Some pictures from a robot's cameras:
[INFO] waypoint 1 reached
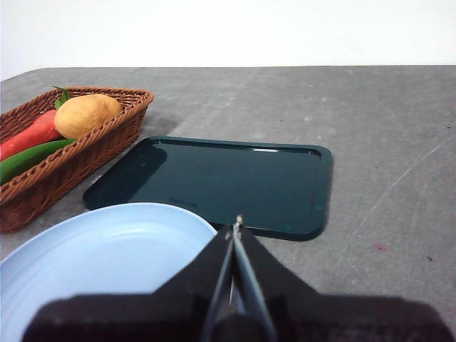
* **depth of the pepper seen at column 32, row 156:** 0.389 m.
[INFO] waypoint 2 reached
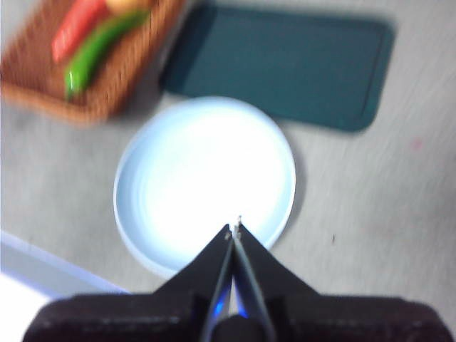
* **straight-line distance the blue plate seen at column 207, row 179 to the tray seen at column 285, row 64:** 0.168 m.
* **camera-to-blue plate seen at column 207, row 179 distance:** 0.363 m.
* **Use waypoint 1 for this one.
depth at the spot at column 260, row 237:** 0.294 m.
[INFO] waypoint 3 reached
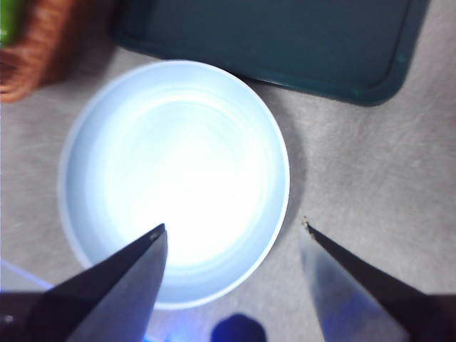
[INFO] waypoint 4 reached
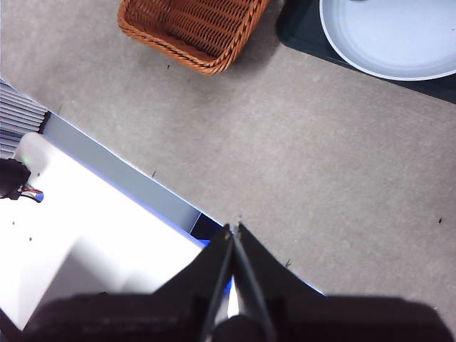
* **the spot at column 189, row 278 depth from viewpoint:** 0.086 m.
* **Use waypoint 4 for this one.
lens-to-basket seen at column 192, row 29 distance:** 0.441 m.
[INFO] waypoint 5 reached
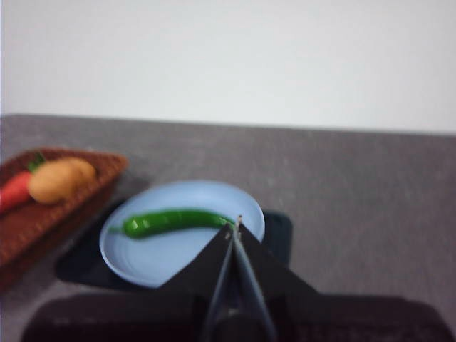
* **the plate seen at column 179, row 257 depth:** 0.381 m.
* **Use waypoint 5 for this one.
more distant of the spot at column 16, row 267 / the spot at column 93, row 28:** The spot at column 93, row 28.
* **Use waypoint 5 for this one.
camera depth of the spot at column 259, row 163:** 0.593 m.
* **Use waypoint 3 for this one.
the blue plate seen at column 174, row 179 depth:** 0.281 m.
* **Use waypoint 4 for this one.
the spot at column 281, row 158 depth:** 0.385 m.
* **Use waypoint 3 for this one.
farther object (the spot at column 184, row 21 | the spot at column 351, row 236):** The spot at column 184, row 21.
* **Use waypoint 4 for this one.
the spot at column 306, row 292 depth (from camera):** 0.077 m.
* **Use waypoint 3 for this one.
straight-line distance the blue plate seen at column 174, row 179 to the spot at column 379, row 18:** 0.211 m.
